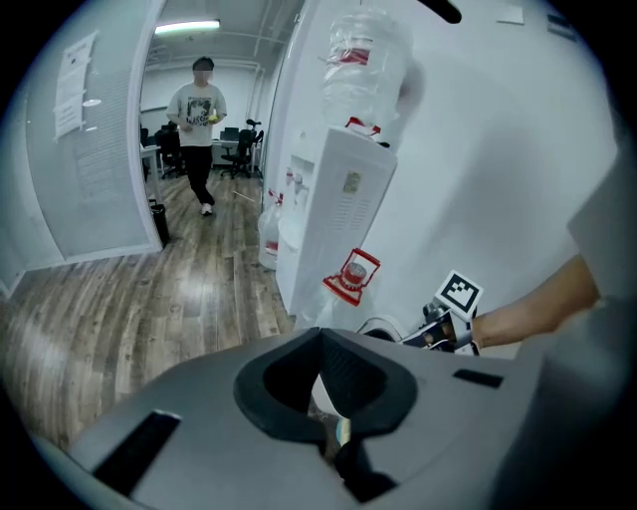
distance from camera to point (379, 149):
37.7 centimeters
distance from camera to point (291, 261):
62.1 centimeters
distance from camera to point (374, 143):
36.1 centimeters
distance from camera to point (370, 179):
43.9 centimeters
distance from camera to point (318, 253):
56.2 centimeters
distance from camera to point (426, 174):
35.9 centimeters
